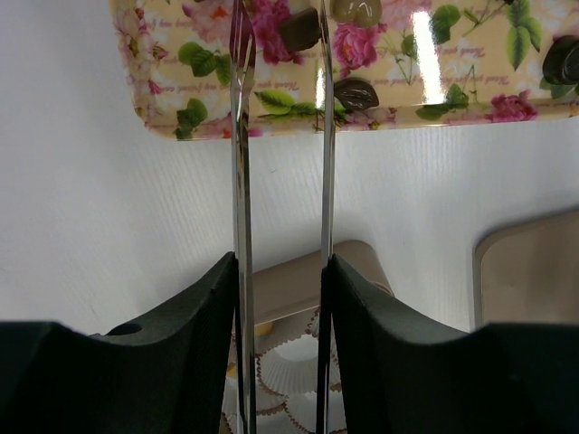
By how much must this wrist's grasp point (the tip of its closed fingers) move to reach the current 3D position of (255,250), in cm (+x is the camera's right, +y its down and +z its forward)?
(-2.4, 0.7, 13.3)

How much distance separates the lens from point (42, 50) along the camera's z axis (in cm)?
21.2

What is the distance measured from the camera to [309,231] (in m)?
0.275

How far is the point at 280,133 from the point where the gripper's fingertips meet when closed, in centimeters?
10.4

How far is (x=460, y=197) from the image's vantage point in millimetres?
265

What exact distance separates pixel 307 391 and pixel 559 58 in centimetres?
31.2

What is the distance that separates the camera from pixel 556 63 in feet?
0.712

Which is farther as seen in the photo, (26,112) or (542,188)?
(542,188)

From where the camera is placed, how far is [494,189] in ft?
0.861

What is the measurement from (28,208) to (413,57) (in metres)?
0.288

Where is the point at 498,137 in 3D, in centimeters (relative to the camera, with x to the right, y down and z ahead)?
(14.4, -5.6, 24.4)

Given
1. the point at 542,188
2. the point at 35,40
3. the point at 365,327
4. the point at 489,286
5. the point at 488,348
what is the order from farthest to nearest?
the point at 489,286 → the point at 542,188 → the point at 35,40 → the point at 365,327 → the point at 488,348

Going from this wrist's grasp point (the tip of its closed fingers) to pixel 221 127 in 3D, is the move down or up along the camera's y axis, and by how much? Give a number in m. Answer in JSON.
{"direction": "up", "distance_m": 0.076}

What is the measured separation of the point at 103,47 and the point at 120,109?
0.121 ft

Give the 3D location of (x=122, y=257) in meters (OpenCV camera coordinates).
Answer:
(-0.134, 0.031, 0.282)

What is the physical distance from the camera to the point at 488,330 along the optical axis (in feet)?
0.115

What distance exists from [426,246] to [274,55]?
183 millimetres

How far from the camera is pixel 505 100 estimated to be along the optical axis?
0.230 metres

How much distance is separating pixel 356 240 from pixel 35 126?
239mm

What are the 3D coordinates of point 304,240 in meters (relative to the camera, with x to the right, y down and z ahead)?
(0.011, 0.017, 0.279)

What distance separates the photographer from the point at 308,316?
278 mm

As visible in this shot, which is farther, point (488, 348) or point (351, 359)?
point (351, 359)

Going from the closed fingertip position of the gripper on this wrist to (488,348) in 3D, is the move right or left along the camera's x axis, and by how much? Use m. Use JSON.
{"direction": "right", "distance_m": 0.023}

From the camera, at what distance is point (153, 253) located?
0.924ft

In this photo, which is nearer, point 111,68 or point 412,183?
point 111,68

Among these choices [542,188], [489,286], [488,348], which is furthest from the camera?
[489,286]

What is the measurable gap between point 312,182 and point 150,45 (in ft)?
0.441
